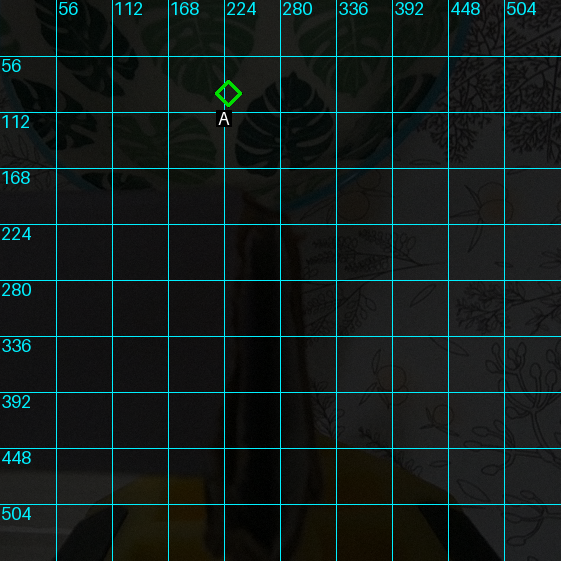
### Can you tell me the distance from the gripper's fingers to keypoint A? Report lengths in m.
approx 0.119 m

